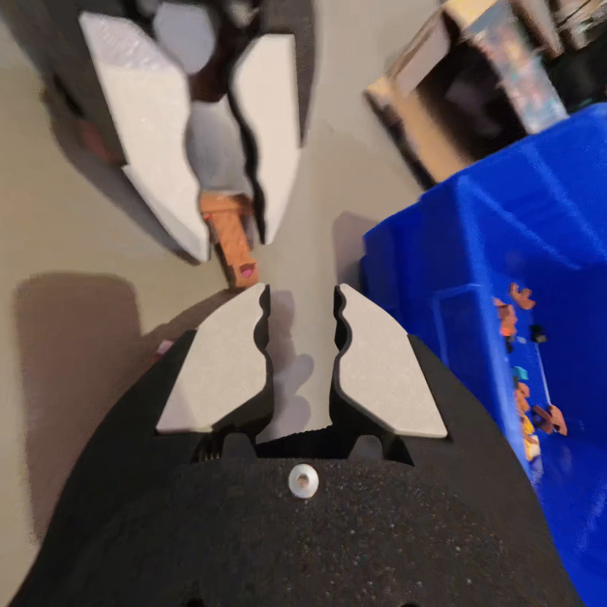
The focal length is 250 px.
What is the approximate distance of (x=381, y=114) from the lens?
298mm

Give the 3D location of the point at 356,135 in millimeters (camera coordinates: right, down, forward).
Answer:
(56, -177, 268)

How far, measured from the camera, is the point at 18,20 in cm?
13.8

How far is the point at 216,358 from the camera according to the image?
0.082 m

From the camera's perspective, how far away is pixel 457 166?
0.362 m

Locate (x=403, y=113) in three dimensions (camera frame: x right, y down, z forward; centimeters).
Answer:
(12.5, -23.8, 31.9)

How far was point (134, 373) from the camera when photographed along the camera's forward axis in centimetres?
13.3

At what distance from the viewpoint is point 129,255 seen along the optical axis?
5.61 inches

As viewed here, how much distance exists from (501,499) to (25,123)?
240 mm

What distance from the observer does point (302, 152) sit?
224mm

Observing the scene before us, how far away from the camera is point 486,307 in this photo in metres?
0.125

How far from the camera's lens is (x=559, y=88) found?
2586 mm

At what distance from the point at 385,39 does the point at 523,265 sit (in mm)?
341

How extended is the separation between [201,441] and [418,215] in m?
0.173

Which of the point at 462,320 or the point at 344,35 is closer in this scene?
the point at 462,320

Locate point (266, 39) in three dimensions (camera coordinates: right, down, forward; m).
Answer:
(-0.015, -0.103, 0.100)

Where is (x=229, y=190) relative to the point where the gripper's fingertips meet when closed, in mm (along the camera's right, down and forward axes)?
(-52, -72, 37)

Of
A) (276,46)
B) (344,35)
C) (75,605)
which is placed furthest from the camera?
(344,35)

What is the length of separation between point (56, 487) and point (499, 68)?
0.497 m

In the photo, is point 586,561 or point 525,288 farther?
point 525,288

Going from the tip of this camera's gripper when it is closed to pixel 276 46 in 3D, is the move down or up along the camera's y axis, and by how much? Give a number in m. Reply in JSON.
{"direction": "up", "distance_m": 0.095}

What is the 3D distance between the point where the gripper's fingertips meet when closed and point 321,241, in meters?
0.085

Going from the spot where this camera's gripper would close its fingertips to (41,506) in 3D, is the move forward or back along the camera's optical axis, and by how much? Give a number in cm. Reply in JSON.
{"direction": "back", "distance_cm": 3.7}

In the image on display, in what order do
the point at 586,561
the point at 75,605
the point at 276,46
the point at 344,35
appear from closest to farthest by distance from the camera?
the point at 75,605 < the point at 276,46 < the point at 586,561 < the point at 344,35

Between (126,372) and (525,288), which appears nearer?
(126,372)

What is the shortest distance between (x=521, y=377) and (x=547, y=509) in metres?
0.113

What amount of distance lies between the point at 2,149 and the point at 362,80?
32.8 cm
